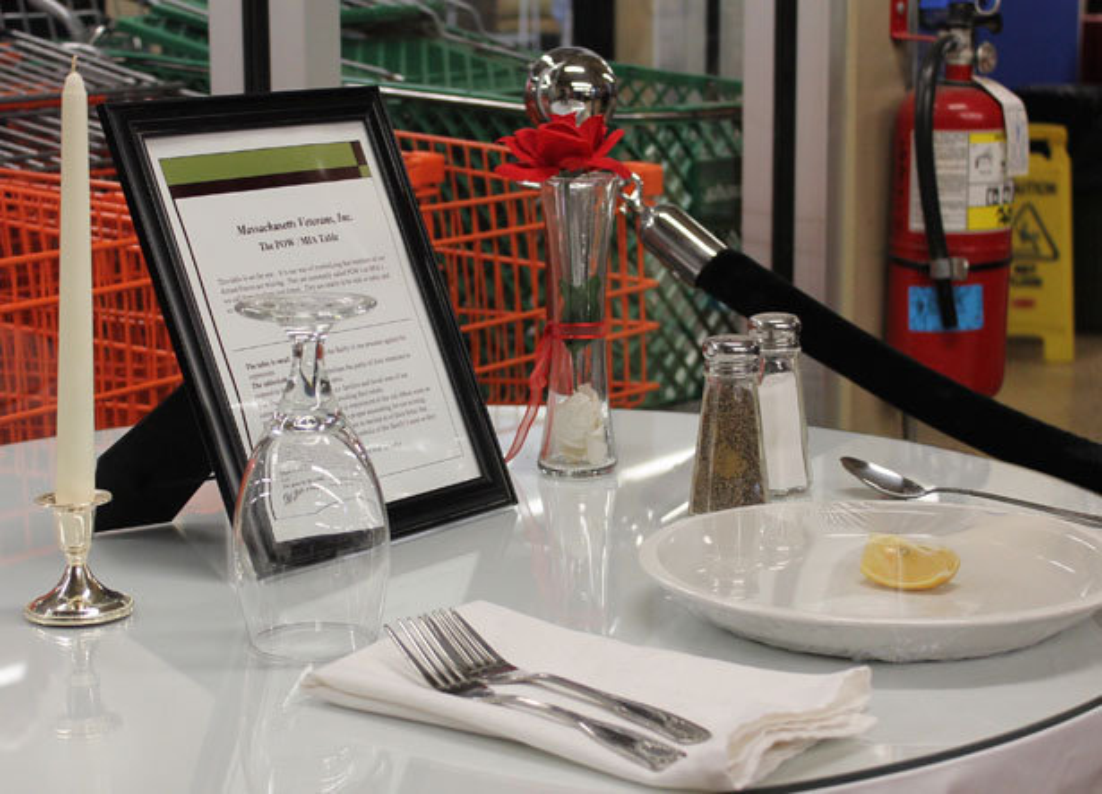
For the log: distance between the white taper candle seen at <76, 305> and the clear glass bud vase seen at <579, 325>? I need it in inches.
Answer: Around 16.6 in, point to point.
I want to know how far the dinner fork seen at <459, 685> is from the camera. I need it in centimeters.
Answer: Depth: 113.9 cm.
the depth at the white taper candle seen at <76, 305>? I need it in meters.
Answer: The white taper candle seen at <76, 305> sits about 1.243 m away.
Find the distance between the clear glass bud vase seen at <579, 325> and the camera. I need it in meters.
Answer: About 1.568 m.
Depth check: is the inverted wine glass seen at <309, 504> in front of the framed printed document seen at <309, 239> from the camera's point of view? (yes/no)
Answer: Yes
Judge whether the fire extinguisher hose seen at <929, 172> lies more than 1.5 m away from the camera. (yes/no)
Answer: Yes
